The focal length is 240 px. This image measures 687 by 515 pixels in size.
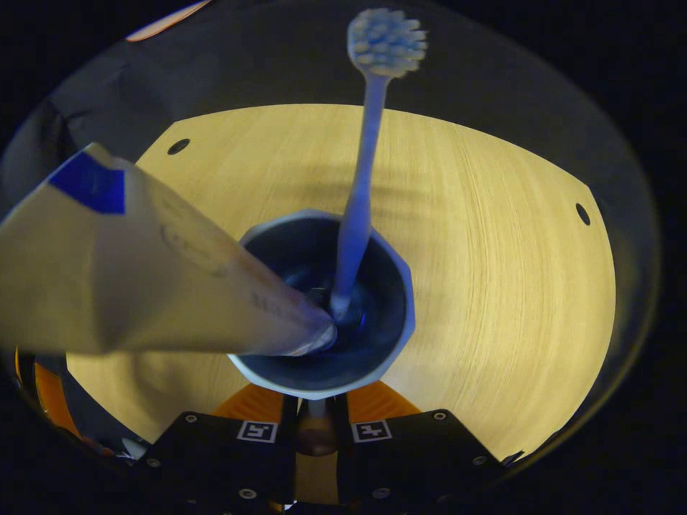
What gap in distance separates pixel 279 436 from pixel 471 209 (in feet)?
0.989

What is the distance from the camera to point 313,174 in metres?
0.261

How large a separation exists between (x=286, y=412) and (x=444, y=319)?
18.5 centimetres

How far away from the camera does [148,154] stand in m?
0.292

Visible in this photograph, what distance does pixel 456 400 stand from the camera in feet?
0.593

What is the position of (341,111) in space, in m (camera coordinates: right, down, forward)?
(0.007, -0.263, 0.298)

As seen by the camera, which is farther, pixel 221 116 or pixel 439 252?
pixel 221 116

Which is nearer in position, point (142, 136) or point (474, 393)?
point (474, 393)

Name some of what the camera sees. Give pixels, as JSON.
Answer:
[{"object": "cup", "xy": [396, 286]}, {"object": "white toothpaste tube", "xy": [124, 279]}, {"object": "pale toothbrush", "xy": [362, 179]}]

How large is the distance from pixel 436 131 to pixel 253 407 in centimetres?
41.5

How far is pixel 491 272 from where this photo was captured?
227 millimetres

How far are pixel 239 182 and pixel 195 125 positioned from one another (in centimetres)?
24.6

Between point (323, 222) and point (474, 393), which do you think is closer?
point (323, 222)

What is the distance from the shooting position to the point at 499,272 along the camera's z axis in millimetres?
227

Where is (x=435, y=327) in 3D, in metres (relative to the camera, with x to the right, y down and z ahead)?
(0.093, 0.077, 0.205)

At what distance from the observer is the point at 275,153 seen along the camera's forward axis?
0.270 meters

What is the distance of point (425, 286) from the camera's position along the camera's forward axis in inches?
8.61

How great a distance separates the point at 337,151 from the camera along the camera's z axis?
27.3 centimetres
